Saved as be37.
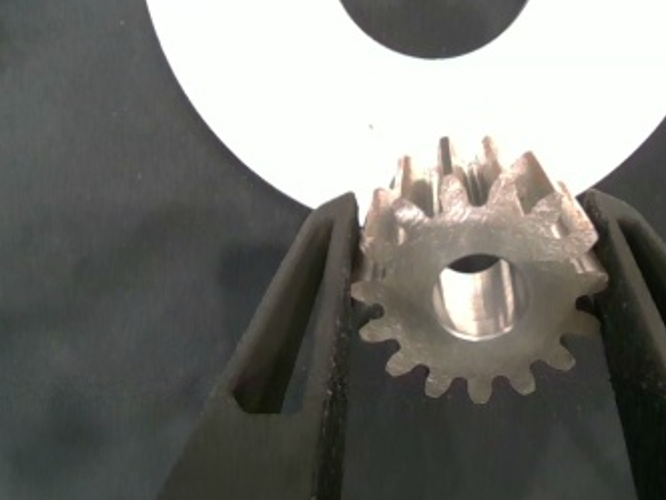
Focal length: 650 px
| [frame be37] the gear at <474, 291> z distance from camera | 11.5 centimetres. |
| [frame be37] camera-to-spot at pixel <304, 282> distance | 9.8 centimetres. |
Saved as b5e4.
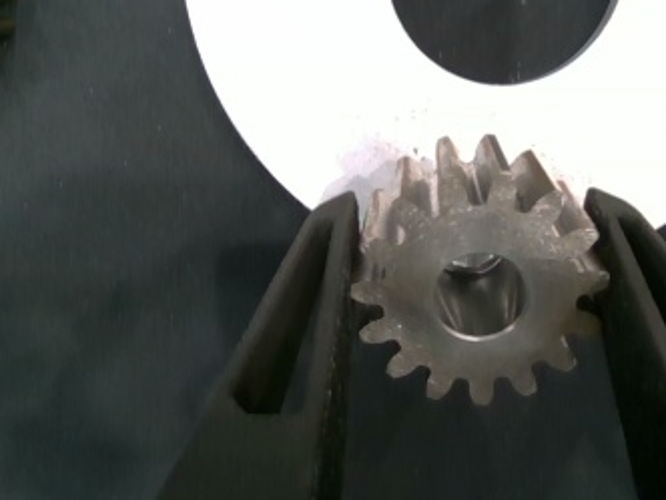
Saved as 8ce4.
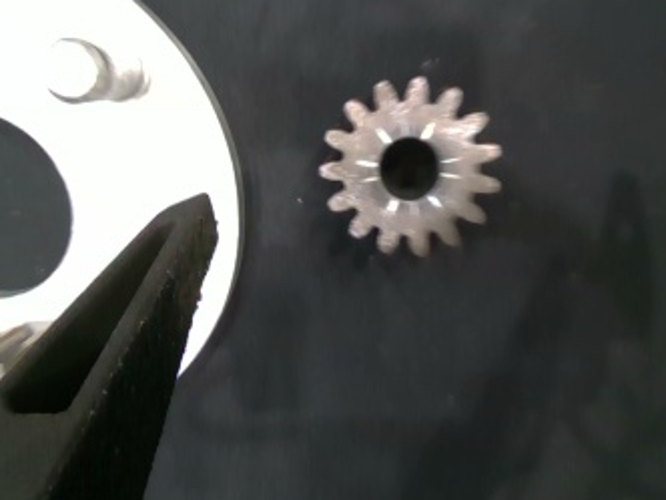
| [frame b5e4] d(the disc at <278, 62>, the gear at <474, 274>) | 6.6 centimetres. |
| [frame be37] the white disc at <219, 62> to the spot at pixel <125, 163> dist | 4.0 centimetres. |
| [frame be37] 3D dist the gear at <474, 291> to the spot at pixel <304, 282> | 3.4 centimetres. |
